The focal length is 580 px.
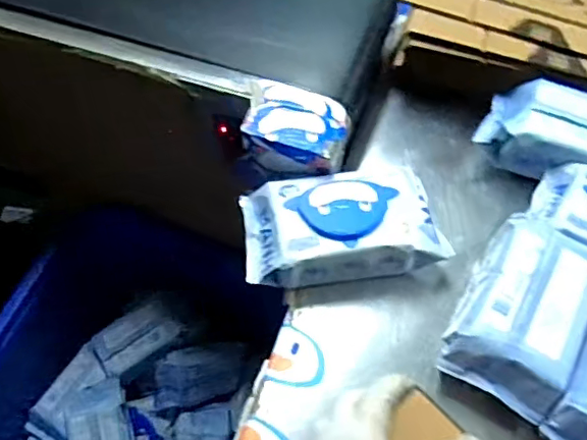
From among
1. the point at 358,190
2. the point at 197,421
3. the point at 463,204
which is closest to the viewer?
the point at 358,190

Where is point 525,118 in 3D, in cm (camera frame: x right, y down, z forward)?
(27.9, -12.2, 69.9)

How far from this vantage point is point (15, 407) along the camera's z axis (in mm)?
1109

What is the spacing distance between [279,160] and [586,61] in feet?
1.329

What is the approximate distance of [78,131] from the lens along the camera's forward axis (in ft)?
4.146

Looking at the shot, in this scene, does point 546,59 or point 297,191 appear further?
point 546,59

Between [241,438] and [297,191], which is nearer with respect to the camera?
[241,438]

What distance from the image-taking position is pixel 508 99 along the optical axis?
746 millimetres

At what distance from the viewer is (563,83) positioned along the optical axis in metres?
0.723

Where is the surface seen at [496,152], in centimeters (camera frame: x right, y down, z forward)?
(24.9, -8.3, 71.1)

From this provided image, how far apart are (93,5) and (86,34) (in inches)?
2.54

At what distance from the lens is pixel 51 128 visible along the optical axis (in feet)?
4.115

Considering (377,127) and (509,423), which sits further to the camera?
(377,127)

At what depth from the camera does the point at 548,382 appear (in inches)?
21.36

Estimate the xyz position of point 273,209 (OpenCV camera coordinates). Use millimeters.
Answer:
(-22, -12, 643)

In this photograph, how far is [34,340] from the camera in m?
1.129

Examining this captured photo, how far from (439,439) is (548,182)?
401 mm

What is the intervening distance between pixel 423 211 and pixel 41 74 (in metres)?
0.930

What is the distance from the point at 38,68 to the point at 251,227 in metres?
0.801

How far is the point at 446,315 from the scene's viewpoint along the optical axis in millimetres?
651

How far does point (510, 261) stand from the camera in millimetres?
597

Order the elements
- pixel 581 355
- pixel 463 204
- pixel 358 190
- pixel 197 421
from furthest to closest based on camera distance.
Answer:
pixel 197 421 → pixel 463 204 → pixel 358 190 → pixel 581 355

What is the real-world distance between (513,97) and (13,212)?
1.257 metres
